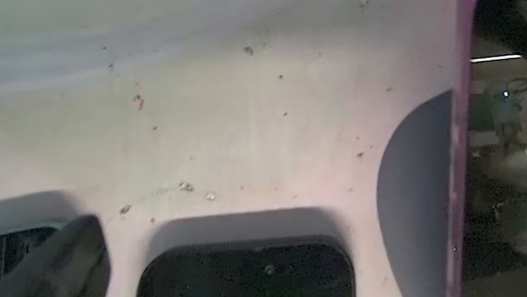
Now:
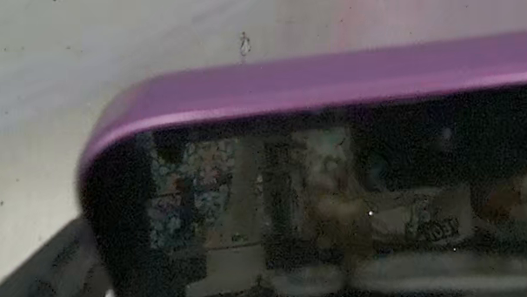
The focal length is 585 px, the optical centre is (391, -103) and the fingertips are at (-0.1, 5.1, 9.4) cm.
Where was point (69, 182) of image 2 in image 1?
[217, 107]
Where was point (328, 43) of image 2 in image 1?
out of view
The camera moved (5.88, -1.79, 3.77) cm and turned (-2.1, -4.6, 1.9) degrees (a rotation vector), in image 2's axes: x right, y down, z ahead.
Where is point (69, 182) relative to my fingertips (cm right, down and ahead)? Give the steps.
Match in image 1: (217, 107)
Lens distortion: small
Corrected for the turn = (217, 107) rotated by (2.1, 4.6, -1.9) degrees = (275, 84)
Disparity in x = 275 - 69 = 206 px
Pixels from centre = 275 - 391 = -116 px
Depth = (focal length * move right - pixels from centre * move ahead) / disparity = (585 * 5.88 - (-116) * 3.77) / 206 = (3439.8 - (-437.32)) / 206 = 3877.12 / 206 = 18.8 cm
Right of the camera ≈ -10.3 cm
Down from the camera ≈ 8.4 cm
Offset = (right, down, depth) - fingertips = (-10.3, 8.4, 18.8) - (-0.1, 5.1, 9.4) = (-10.2, 3.3, 9.4) cm
Is that point where the fingertips would close? no
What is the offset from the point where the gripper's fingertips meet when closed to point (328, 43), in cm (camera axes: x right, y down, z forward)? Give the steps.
Match in image 1: out of view, so can't triangulate
Depth by eye ≈ 20.0 cm
Right of the camera ≈ -2.2 cm
Down from the camera ≈ 4.6 cm
Offset = (right, down, depth) - fingertips = (-2.2, 4.6, 20.0) - (-0.1, 5.1, 9.4) = (-2.1, -0.5, 10.6) cm
Is that point where the fingertips would close? no
